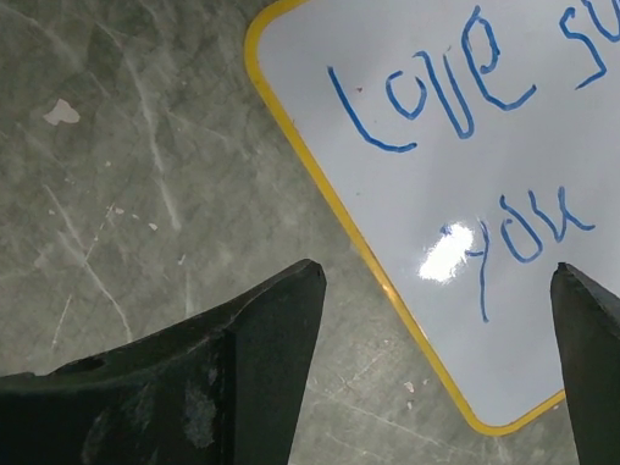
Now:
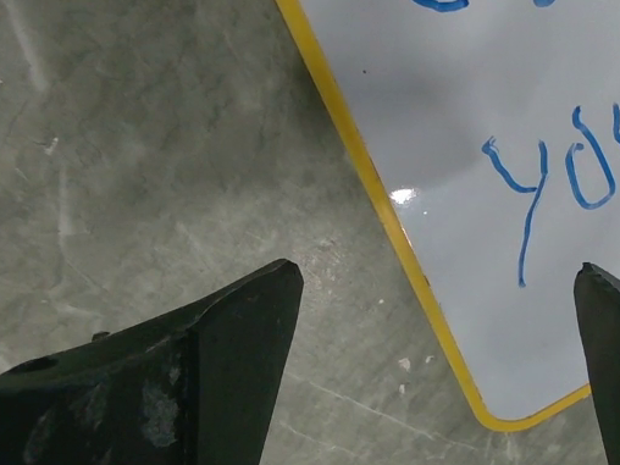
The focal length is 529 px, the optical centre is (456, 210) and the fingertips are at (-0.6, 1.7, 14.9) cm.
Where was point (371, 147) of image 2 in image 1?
[366, 238]
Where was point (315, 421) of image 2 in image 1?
[350, 432]
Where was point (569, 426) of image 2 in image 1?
[548, 433]
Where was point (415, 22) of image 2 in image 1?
[385, 161]
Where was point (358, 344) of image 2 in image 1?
[373, 373]
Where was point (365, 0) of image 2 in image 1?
[353, 153]
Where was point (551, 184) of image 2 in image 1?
[493, 248]
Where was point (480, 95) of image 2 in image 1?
[433, 198]
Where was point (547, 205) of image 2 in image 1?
[493, 263]
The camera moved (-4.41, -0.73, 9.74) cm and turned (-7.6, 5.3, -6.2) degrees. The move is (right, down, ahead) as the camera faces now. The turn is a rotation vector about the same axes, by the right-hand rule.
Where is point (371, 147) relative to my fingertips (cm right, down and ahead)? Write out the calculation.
Match in image 1: (366, 238)
Lens distortion: small
Without the rotation = (366, 238) rotated by (7.6, -5.3, 6.2) degrees = (316, 155)
Parallax in x = 316 - 371 = -55 px
Pixels from centre = 316 - 456 = -140 px
Depth = (focal length · move right - pixels from centre · move ahead) / parallax = (529 · (-4.41) - (-140) · 9.74) / (-55) = (-2332.89 - (-1363.6)) / (-55) = -969.29 / (-55) = 17.6 cm
Right of the camera = (x - centre x) · depth / focal length = (371 - 456) · 17.6 / 529 = -2.8 cm
Down from the camera = (y - centre y) · depth / focal length = (147 - 210) · 17.6 / 529 = -2.1 cm
From the fingertips = (right, down, depth) - fingertips = (-2.8, -2.1, 17.6) - (-0.6, 1.7, 14.9) = (-2.2, -3.8, 2.7) cm
If I closed now, would that point be between the fingertips? no
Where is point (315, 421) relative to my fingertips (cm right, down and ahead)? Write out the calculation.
Match in image 1: (350, 432)
Lens distortion: small
Without the rotation = (350, 432) rotated by (7.6, -5.3, 6.2) degrees = (284, 343)
Parallax in y = 343 - 421 = -78 px
Pixels from centre = 343 - 210 = 133 px
Depth = (focal length · move down - pixels from centre · move ahead) / parallax = (529 · (-0.73) - 133 · 9.74) / (-78) = (-386.17 - 1295.42) / (-78) = -1681.59 / (-78) = 21.6 cm
Right of the camera = (x - centre x) · depth / focal length = (315 - 456) · 21.6 / 529 = -5.8 cm
Down from the camera = (y - centre y) · depth / focal length = (421 - 210) · 21.6 / 529 = 8.6 cm
From the fingertips = (right, down, depth) - fingertips = (-5.8, 8.6, 21.6) - (-0.6, 1.7, 14.9) = (-5.2, 6.9, 6.7) cm
If I closed now, would that point be between the fingertips? no
